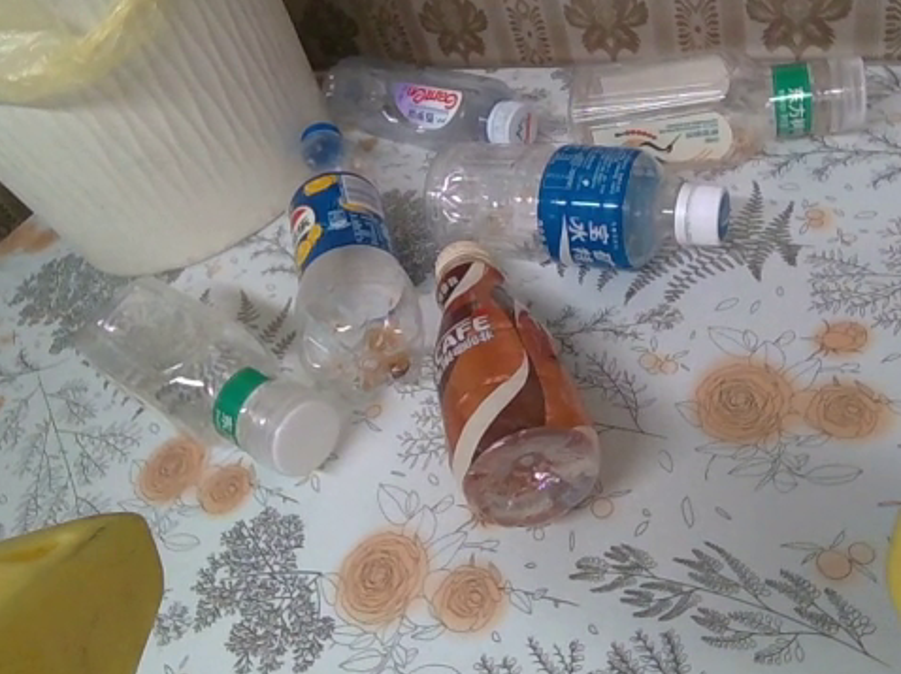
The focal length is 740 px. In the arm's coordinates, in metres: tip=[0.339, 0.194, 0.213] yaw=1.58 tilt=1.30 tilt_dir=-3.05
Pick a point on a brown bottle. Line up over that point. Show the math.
Brown bottle: at (523, 443)
Going straight down, the gripper lands: below the image
Gap right in the image ≈ -0.035 m
Gap up in the image ≈ 0.113 m
Image right, in the arm's axes = (cos(yaw), sin(yaw)) = (cos(1.58), sin(1.58)) = (-0.009, 1.000)
Image up, in the arm's axes = (-sin(yaw), cos(yaw)) = (-1.000, -0.009)
Move = gap right · image right + gap up · image up = -0.035 · (-0.009, 1.000) + 0.113 · (-1.000, -0.009) = (-0.113, -0.036) m
New position = tip + move = (0.339, 0.194) + (-0.113, -0.036) = (0.226, 0.158) m
Length of the move = √((-0.113)² + (-0.036)²) = 0.119 m
Lined up before the move (within 0.02 m)? 0.119 ≥ 0.02, so no
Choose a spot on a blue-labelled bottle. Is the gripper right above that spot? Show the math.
Blue-labelled bottle: at (573, 202)
Going straight down, the gripper lands: below the image
Gap right in the image ≈ -0.006 m
Gap up in the image ≈ 0.247 m
Image right, in the arm's axes = (cos(yaw), sin(yaw)) = (cos(1.58), sin(1.58)) = (-0.009, 1.000)
Image up, in the arm's axes = (-sin(yaw), cos(yaw)) = (-1.000, -0.009)
Move = gap right · image right + gap up · image up = -0.006 · (-0.009, 1.000) + 0.247 · (-1.000, -0.009) = (-0.247, -0.008) m
New position = tip + move = (0.339, 0.194) + (-0.247, -0.008) = (0.092, 0.186) m
Length of the move = √((-0.247)² + (-0.008)²) = 0.247 m
Lined up (within 0.02 m)? 0.247 ≥ 0.02, so no
